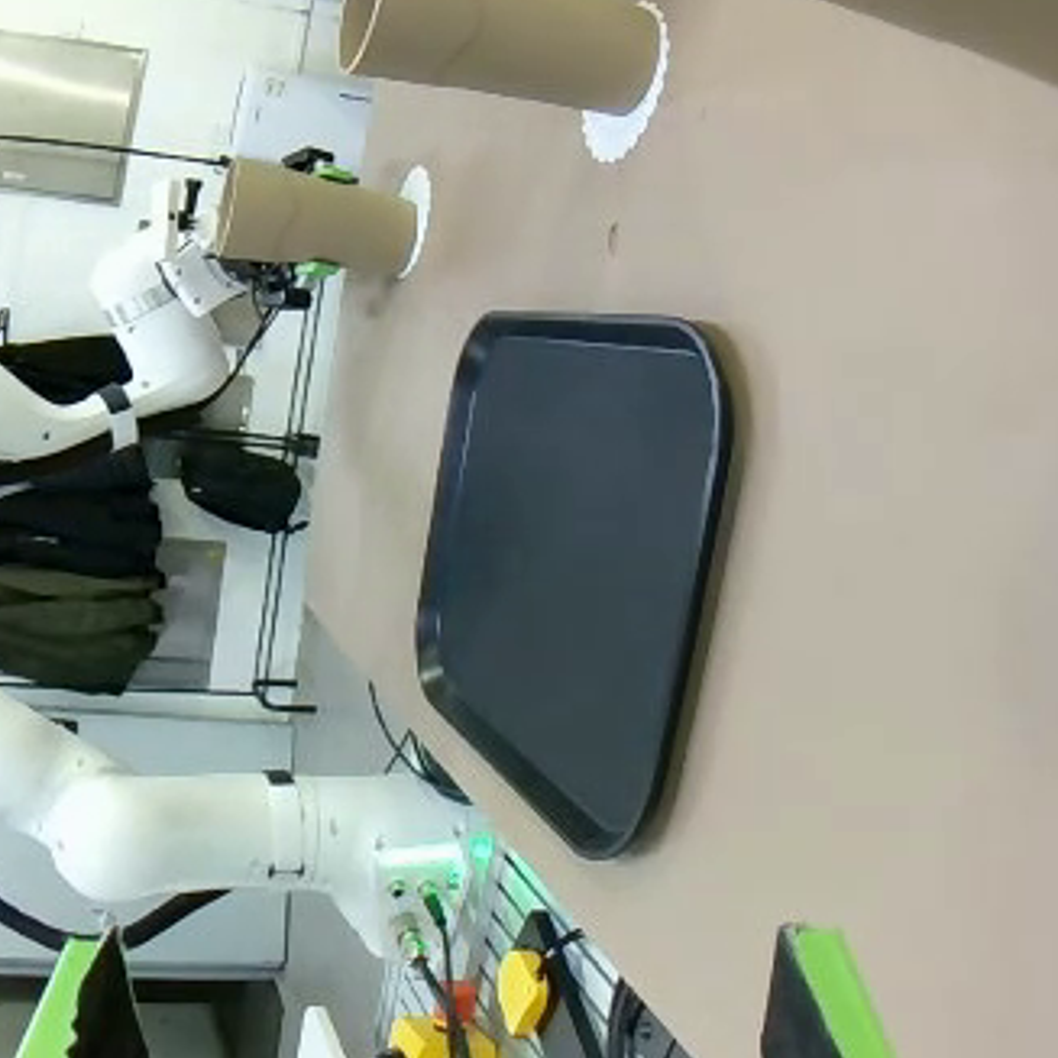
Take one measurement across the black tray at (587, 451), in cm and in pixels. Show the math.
Real span ≈ 26.5 cm
Opposite edges: (528, 800), (609, 318)
Apparent span = √((609 - 528)² + (800 - 318)²) = 489 px
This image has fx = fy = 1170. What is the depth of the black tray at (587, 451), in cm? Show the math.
Depth = focal length × real span / apparent span = 1170 × 26.5 / 489 = 63.4 cm
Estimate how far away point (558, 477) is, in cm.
65.6
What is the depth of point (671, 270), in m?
0.55
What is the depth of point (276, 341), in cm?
433.0
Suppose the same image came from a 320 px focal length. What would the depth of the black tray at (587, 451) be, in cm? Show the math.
Depth = focal length × real span / apparent span = 320 × 26.5 / 489 = 17.3 cm
